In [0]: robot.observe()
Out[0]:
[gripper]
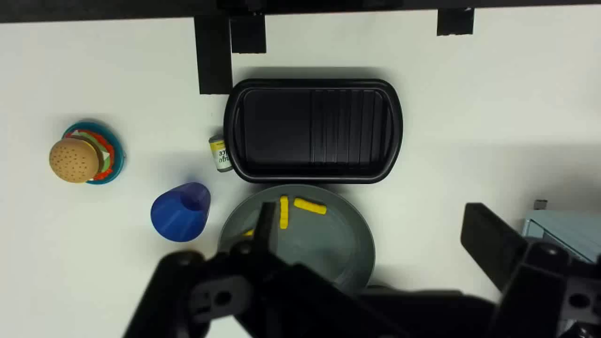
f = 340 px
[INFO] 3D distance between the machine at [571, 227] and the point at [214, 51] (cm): 55.9
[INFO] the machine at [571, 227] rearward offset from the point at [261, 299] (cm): 37.5
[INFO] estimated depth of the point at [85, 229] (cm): 58.8
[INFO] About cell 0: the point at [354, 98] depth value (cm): 51.0
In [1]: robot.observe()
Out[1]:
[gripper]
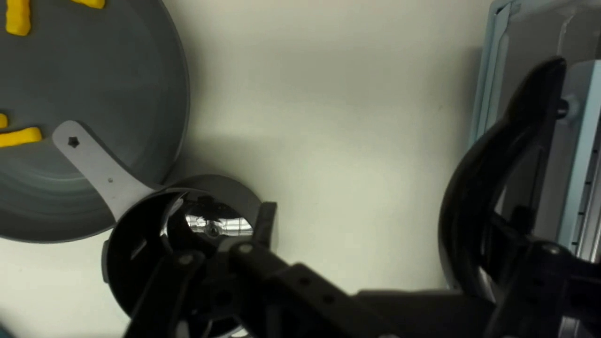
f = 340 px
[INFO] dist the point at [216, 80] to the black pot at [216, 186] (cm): 10.0
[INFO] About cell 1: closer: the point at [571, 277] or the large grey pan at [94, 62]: point at [571, 277]
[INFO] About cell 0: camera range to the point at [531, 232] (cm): 51.9
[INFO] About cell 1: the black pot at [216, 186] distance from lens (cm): 26.5
